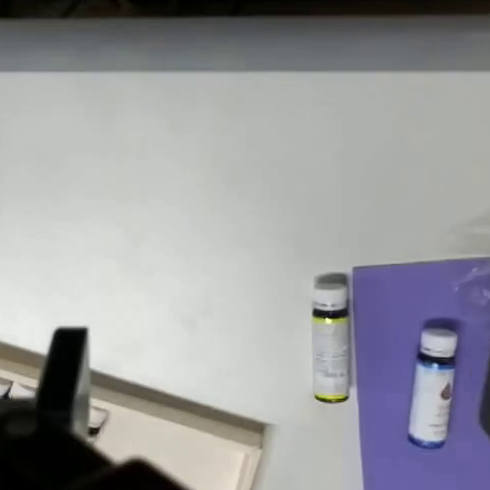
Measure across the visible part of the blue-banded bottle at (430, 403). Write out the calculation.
True span ≈ 8.1 cm
Edge pixels: (425, 446), (440, 326)
Apparent span = sqrt((440 - 425)^2 + (446 - 326)^2) = 121 px
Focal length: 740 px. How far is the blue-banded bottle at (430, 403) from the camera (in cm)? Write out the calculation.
Distance = focal length * true span / apparent span = 740 * 8.1 / 121 = 49.5 cm
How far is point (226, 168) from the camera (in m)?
0.490
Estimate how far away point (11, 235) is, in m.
0.519
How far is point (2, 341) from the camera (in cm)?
53.6
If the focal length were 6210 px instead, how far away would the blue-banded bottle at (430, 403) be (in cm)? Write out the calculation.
Distance = focal length * true span / apparent span = 6210 * 8.1 / 121 = 415.7 cm
